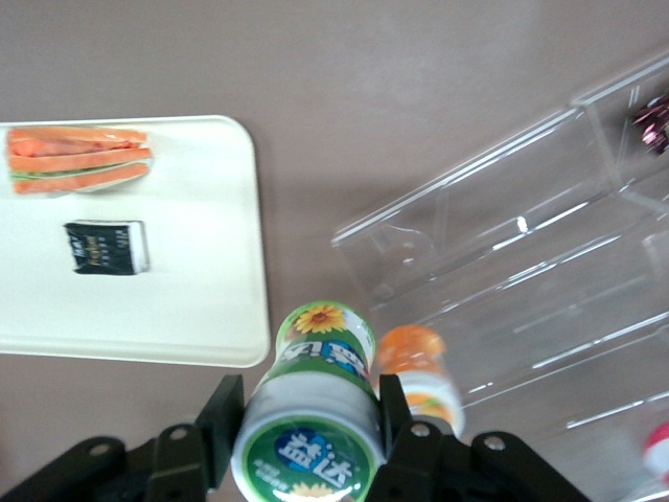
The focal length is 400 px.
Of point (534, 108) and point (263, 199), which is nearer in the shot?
point (534, 108)

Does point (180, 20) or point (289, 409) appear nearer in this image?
point (289, 409)

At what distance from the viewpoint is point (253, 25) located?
1.172 feet

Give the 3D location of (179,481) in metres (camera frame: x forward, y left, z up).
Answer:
(0.081, 0.032, -0.047)

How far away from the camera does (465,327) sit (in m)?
0.41

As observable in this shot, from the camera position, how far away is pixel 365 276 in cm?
40.9

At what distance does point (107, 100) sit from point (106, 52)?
44 mm

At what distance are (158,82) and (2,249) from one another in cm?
27.7

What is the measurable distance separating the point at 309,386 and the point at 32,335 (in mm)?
508

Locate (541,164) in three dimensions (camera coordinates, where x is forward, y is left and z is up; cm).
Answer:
(35.6, -18.0, 7.7)

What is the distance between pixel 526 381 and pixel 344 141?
0.30 m

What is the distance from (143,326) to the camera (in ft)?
1.51

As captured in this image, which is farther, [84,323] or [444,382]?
[84,323]

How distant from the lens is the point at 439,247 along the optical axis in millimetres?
390

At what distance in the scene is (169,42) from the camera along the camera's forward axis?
37.1 centimetres

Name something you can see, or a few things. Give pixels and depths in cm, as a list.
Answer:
- green gum [315, 412]: 13.0 cm
- orange bottle [419, 371]: 25.5 cm

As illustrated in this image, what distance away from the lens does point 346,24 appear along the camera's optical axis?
0.35 metres

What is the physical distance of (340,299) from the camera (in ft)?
1.38
